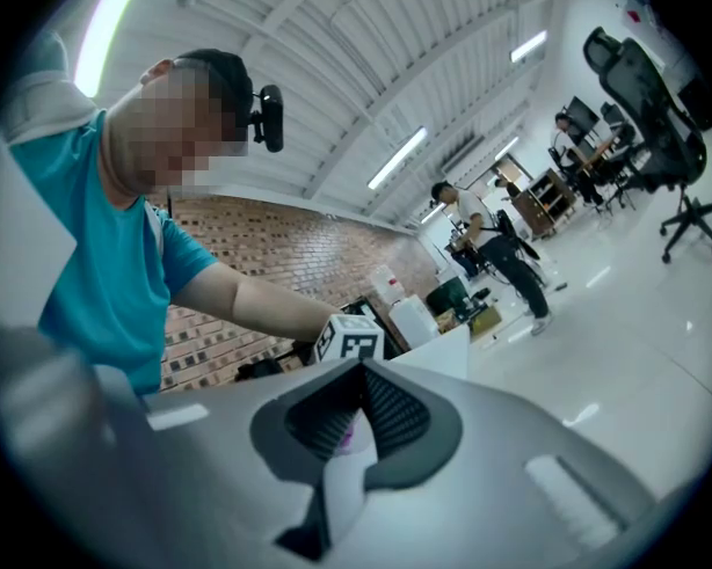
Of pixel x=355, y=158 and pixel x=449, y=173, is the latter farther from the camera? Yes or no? Yes
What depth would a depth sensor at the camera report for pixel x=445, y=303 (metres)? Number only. 2.73
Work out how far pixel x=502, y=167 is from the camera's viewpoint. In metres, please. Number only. 3.50
